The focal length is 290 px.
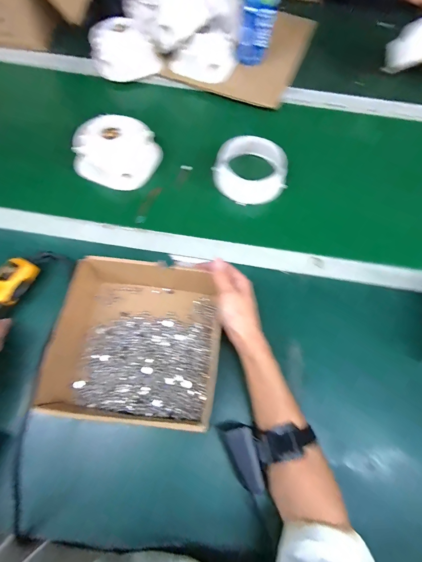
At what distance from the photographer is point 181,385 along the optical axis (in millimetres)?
402

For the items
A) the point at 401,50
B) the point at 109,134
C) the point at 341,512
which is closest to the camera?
the point at 341,512

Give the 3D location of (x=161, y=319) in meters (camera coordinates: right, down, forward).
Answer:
(-0.075, 0.060, 0.443)

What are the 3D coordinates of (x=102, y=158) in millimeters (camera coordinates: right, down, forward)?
(-202, -226, 538)

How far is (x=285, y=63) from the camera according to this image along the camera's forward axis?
2.197 ft

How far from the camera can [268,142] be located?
0.528 meters

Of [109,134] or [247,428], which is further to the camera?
[109,134]

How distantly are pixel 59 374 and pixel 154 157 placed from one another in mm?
408

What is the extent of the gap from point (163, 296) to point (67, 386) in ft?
0.605

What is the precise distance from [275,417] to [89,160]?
52.6 cm

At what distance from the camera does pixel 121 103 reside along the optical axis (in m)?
0.701

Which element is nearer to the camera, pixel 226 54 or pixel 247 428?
pixel 247 428

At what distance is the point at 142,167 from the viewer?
21.72 inches

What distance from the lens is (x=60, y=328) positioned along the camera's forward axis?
40.5cm

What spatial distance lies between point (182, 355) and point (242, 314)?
11.5 cm

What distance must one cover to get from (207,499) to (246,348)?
21.3cm

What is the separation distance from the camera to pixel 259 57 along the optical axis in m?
0.673

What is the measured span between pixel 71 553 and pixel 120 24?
946 mm

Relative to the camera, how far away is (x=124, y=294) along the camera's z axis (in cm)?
46.1

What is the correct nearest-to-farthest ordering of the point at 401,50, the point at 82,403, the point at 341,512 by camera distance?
the point at 341,512
the point at 82,403
the point at 401,50

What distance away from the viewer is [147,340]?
42.8cm

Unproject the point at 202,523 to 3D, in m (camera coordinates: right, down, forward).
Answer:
(-0.011, 0.312, 0.373)
